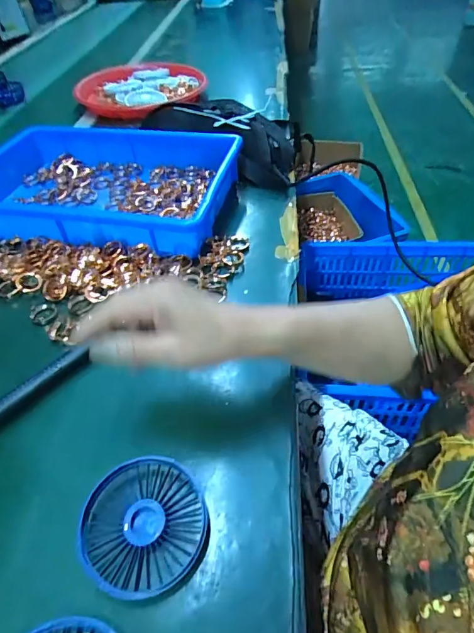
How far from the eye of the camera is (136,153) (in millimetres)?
624

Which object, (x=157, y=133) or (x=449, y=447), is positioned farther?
(x=157, y=133)

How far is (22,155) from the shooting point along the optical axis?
62.3 cm

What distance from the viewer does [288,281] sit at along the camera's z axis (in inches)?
18.30

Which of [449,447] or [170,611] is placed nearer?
[449,447]

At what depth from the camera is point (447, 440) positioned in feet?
0.743

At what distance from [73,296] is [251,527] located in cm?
30.7

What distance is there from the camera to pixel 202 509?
301 millimetres

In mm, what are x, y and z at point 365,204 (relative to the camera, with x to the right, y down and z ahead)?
(432, -377, 1344)

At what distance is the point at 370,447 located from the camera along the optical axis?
0.516 meters

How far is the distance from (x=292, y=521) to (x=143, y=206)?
43.9 cm

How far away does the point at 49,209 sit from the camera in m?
0.462

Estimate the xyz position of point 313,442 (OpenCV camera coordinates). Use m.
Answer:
(0.107, 0.176, 0.558)

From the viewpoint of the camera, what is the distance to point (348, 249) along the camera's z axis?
1.039 meters

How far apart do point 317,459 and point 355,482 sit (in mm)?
63

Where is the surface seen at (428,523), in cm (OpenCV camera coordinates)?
(10.5, 11.3, 21.9)

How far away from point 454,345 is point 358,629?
215mm

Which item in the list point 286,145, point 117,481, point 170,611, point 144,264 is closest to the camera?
point 170,611

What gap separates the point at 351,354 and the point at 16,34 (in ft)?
4.296

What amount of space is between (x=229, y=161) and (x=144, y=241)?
0.162 metres

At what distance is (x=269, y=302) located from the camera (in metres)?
0.451

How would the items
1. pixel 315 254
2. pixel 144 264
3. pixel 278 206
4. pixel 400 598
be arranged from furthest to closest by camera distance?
pixel 315 254 → pixel 278 206 → pixel 144 264 → pixel 400 598

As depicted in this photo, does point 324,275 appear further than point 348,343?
Yes
